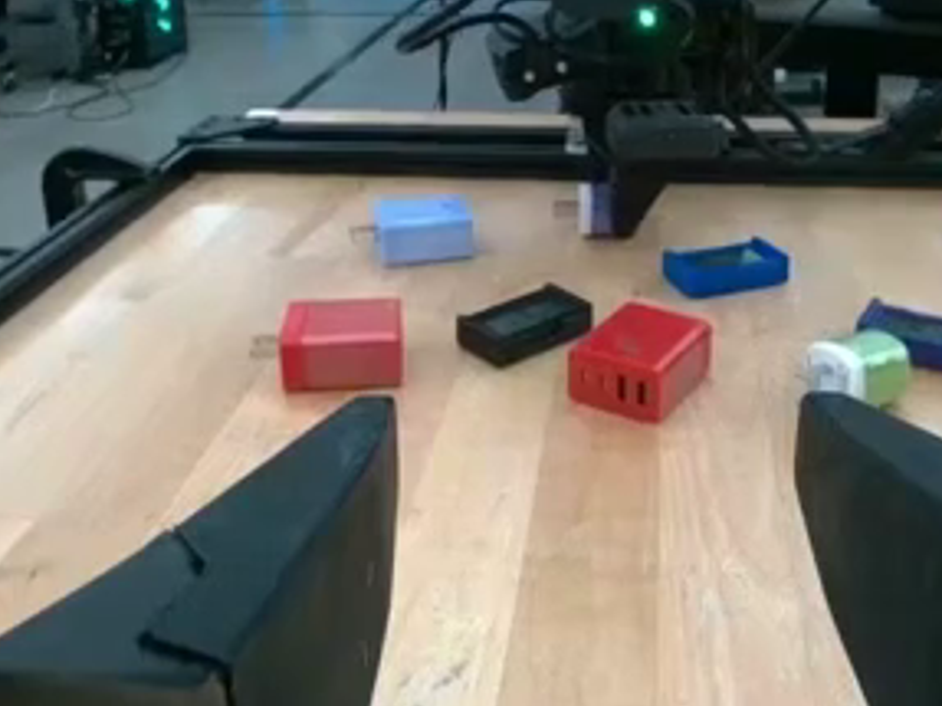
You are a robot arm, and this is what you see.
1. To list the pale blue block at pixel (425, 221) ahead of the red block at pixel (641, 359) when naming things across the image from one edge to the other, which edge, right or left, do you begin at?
left
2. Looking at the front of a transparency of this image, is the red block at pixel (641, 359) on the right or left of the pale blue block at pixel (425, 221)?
right
